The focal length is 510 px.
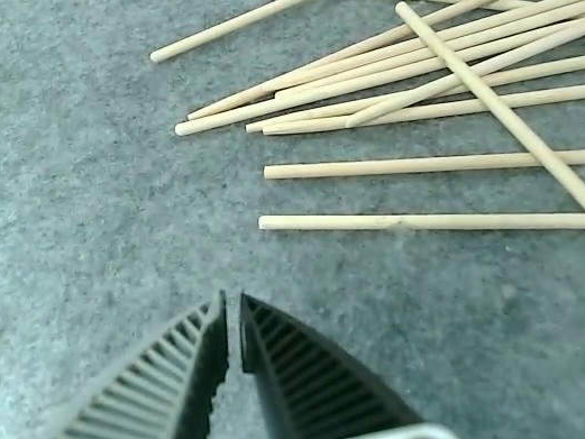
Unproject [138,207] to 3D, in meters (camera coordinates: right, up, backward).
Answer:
(-0.065, 0.005, -0.213)

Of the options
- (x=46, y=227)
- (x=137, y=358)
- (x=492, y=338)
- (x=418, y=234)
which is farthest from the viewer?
(x=46, y=227)

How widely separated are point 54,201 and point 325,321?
131 millimetres

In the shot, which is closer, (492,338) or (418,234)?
(492,338)

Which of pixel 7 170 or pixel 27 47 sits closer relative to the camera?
pixel 7 170

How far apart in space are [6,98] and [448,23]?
0.733 ft

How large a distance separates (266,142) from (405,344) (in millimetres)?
104

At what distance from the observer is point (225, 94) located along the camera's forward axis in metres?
0.240

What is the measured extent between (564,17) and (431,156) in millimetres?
93

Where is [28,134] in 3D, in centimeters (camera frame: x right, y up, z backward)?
(-12.8, 4.1, -24.4)

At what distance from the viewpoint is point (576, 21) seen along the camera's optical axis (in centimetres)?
22.5

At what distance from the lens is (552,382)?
0.160 m

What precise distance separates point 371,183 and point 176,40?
0.135 m

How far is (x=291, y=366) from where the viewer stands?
0.102 metres

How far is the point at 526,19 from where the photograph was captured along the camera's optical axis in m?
0.228

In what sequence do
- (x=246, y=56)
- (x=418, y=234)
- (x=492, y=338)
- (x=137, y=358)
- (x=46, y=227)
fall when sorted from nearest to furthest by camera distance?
1. (x=137, y=358)
2. (x=492, y=338)
3. (x=418, y=234)
4. (x=46, y=227)
5. (x=246, y=56)

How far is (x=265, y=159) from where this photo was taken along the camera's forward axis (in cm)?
21.7

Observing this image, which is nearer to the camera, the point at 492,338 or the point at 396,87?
the point at 492,338

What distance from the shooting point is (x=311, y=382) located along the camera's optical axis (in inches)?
3.82

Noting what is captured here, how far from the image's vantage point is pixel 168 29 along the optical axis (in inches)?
10.56

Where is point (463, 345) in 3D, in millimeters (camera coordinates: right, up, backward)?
(56, -41, -169)

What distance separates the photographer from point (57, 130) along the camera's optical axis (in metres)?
0.243

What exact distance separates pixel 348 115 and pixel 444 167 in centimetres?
4.8
